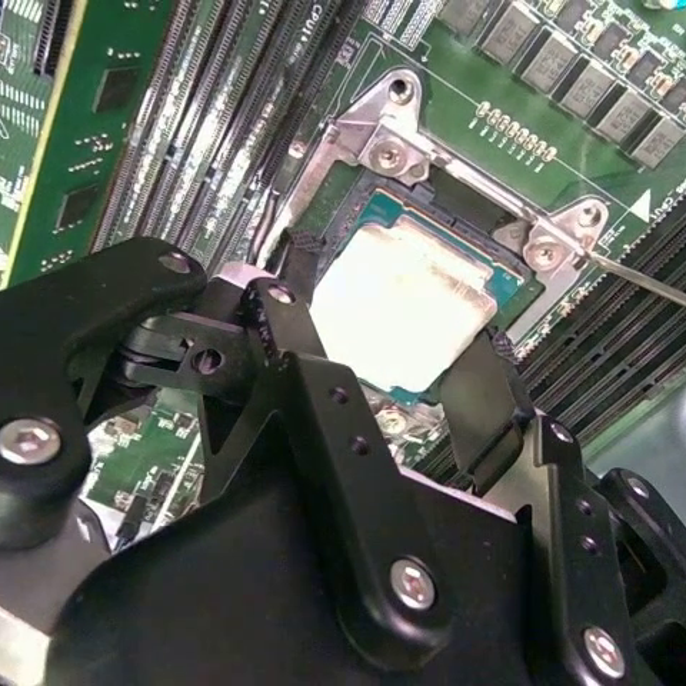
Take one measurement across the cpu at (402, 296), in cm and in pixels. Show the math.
Physical span ≈ 4.2 cm
Endpoints: (337, 255), (470, 339)
Apparent span = √((470 - 337)² + (339 - 255)²) = 157 px
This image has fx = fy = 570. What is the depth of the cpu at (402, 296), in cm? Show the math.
Depth = focal length × physical span / apparent span = 570 × 4.2 / 157 = 15.2 cm
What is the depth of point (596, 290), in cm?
15.3
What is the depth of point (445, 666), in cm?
6.3
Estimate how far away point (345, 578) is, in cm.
6.2
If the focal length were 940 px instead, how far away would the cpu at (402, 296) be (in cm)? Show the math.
Depth = focal length × physical span / apparent span = 940 × 4.2 / 157 = 25.1 cm
